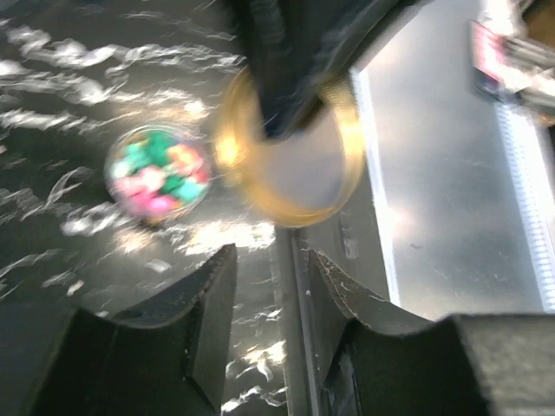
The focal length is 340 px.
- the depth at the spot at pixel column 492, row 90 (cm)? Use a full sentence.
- The distance between the lens and the spot at pixel column 492, row 90 is 63.9 cm.
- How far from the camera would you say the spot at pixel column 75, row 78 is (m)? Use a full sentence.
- From where the picture was taken, the spot at pixel column 75, row 78 is about 0.331 m away.
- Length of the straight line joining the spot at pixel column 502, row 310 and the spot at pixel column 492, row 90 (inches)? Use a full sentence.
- The straight-line distance between the spot at pixel column 502, row 310 and the spot at pixel column 492, row 90 is 16.0 in.
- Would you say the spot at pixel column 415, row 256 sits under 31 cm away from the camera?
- no
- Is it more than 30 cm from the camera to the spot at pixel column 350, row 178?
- no
